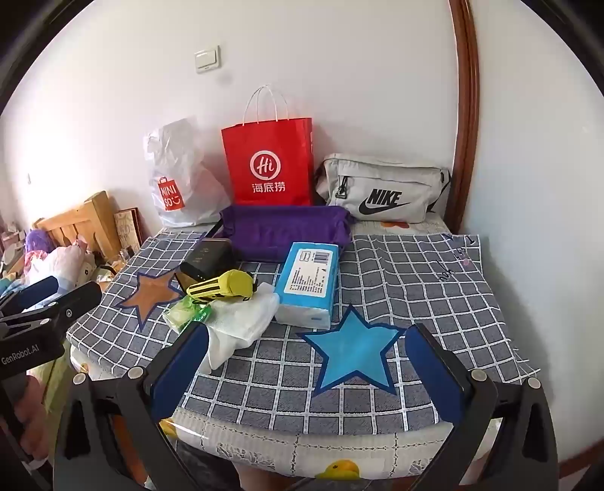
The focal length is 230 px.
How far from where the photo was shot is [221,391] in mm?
273

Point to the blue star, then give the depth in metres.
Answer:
[351,351], 0.317 metres

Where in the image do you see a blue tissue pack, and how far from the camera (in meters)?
[308, 283], 0.364 meters

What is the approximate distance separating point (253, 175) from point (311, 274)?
1.233 feet

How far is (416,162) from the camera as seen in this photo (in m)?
0.549

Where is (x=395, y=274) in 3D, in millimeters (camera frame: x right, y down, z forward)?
(180, 35, 446)

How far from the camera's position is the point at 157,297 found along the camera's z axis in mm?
420

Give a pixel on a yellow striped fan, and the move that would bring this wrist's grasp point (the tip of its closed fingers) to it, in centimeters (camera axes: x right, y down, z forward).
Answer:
(223, 287), offset (-11.6, 0.5, 17.5)

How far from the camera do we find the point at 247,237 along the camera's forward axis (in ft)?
1.903

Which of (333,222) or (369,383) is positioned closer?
(369,383)

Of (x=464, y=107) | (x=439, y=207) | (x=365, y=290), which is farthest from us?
(x=439, y=207)

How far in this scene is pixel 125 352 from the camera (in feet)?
1.004

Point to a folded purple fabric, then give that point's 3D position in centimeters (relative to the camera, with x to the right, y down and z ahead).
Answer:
[283, 230], at (-5.9, -6.7, 59.2)

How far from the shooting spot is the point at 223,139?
1.798 ft

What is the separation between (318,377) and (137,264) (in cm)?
55.0

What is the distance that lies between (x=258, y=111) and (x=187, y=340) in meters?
0.702

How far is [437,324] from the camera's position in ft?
1.112

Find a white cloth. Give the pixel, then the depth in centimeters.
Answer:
[242,321], 31.5 centimeters

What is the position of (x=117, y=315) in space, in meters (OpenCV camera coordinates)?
(-0.414, 0.127, 0.372)

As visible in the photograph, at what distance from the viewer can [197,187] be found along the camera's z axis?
0.566 meters

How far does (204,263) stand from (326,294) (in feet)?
0.781

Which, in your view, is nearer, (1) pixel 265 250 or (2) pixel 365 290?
(2) pixel 365 290
